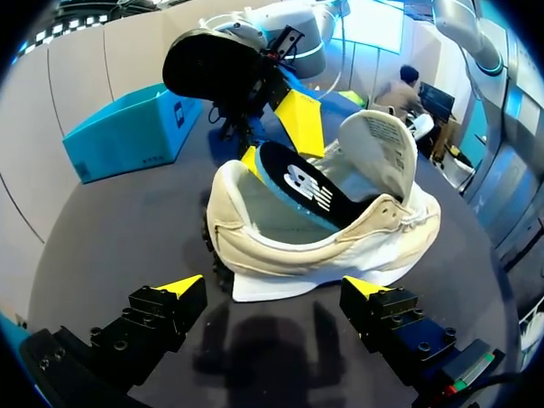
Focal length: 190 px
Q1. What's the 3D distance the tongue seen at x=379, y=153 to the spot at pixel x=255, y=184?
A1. They're about 0.098m apart.

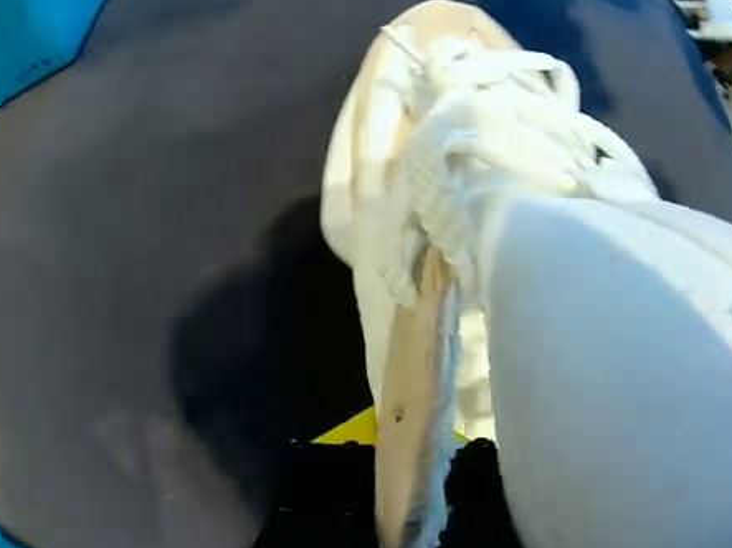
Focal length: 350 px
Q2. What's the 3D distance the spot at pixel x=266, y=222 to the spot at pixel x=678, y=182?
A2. They're about 0.288m apart.

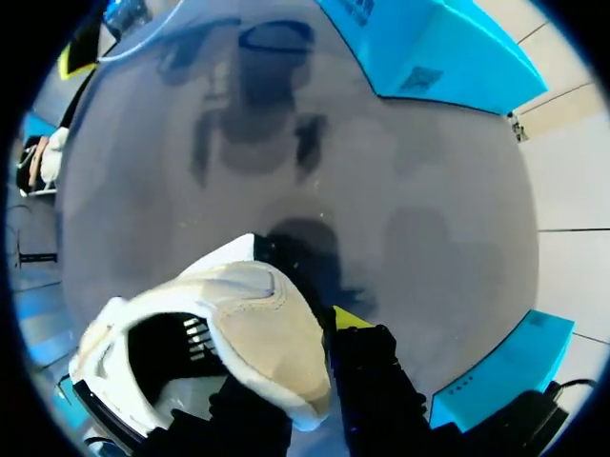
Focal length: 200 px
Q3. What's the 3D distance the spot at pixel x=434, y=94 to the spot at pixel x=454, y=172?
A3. They're about 0.102m apart.

